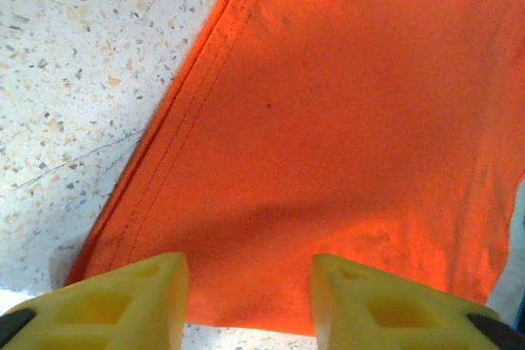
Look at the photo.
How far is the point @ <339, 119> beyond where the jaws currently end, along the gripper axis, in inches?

About 6.6 inches along the axis.

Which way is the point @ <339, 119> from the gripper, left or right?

It's right for the point @ <339, 119>.

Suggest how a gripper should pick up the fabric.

Pinch a folded edge and lift gently.

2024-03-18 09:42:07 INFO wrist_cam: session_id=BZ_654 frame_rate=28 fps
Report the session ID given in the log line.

BZ_654

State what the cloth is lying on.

The orange cloth is lying on a pale speckled surface.

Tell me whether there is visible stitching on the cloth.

Yes, there is stitching along its left edge.

